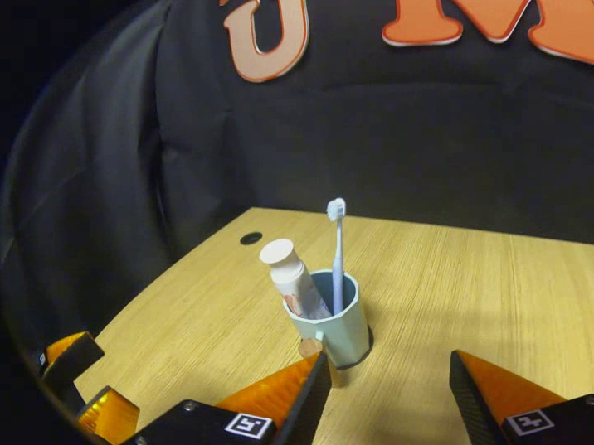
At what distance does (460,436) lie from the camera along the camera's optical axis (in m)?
0.123

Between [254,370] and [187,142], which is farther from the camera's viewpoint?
[187,142]

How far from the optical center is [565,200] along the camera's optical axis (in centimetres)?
23.5

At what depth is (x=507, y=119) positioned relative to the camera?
23.8 centimetres

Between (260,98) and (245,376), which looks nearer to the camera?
(245,376)

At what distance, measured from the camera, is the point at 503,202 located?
0.312 m

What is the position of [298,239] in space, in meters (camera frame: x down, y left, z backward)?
(0.037, -0.002, -0.507)

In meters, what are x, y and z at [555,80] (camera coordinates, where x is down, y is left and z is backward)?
(-0.215, -0.276, -0.157)

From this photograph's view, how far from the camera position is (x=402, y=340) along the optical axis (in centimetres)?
25.0

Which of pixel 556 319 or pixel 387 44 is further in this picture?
pixel 387 44

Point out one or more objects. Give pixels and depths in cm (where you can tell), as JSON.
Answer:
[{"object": "toothpaste", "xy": [290, 274]}, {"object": "desk", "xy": [532, 296], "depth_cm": 23.2}, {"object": "cup", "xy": [343, 326], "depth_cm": 20.5}]

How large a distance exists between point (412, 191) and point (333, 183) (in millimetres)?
157

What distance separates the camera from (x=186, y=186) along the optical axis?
0.784 m

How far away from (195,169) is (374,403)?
2.545 feet

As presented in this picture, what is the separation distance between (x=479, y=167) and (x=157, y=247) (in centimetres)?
86.4

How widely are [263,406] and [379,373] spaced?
0.185 metres

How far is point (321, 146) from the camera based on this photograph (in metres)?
0.464

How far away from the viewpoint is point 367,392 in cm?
20.3
